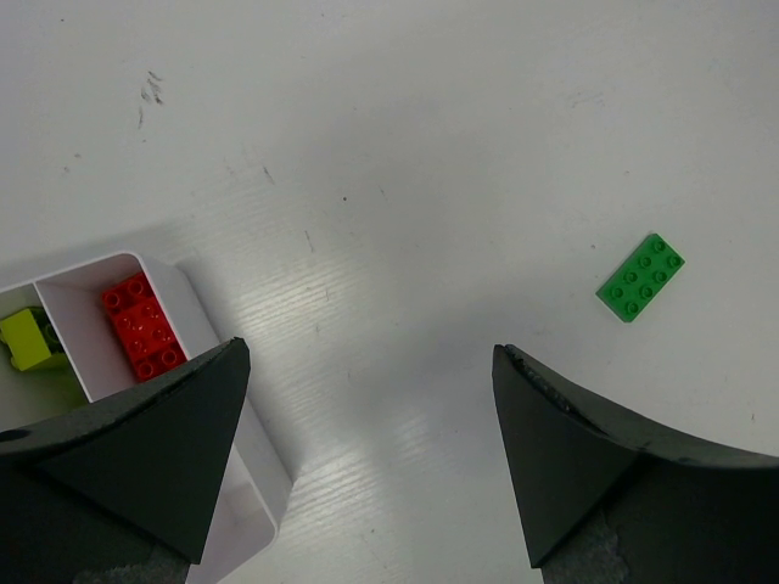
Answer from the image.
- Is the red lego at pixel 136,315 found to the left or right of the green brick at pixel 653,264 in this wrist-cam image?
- left
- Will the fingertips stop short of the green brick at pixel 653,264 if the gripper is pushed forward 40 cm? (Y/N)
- N
